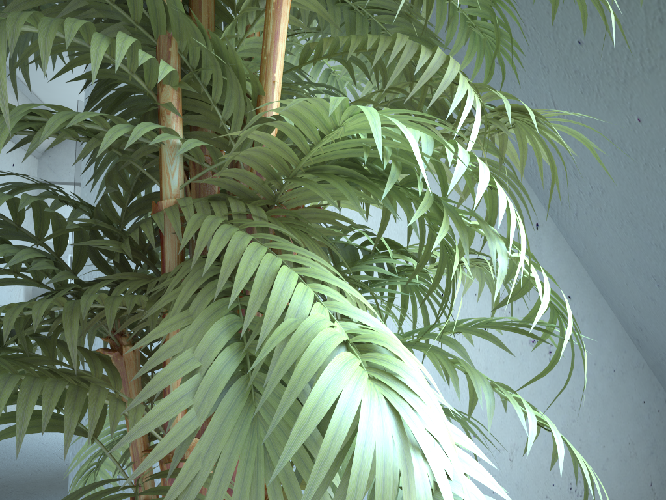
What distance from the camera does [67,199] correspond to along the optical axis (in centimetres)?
59

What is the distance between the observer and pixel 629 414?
1.90 metres

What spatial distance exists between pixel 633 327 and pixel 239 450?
1.84 m

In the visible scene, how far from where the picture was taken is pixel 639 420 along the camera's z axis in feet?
6.26

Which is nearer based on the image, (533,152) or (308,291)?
(308,291)

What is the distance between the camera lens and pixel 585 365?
560 mm

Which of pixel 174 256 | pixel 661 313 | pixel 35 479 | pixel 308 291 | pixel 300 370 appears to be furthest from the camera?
pixel 661 313

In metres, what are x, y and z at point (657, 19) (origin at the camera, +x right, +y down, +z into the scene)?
(0.64, -0.45, 1.13)

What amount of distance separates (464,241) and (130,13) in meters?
0.38

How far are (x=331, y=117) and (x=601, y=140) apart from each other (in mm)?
1260

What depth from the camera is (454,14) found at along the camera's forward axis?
2.53 ft

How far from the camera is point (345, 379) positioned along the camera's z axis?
1.01 ft

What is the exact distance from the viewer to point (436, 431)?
0.99 ft

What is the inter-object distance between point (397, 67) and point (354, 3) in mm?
190

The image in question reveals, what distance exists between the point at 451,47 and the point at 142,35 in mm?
1375

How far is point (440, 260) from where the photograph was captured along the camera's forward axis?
588 millimetres

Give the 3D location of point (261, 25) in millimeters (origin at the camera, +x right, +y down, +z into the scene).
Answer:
(-81, -255, 657)

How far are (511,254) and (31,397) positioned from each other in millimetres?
471

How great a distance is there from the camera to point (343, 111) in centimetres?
41

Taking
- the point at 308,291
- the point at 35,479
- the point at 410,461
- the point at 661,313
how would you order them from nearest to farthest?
the point at 410,461, the point at 308,291, the point at 35,479, the point at 661,313

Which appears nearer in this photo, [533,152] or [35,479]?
[35,479]

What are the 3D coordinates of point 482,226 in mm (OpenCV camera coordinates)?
(132, -21, 510)

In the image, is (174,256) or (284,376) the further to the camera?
(174,256)
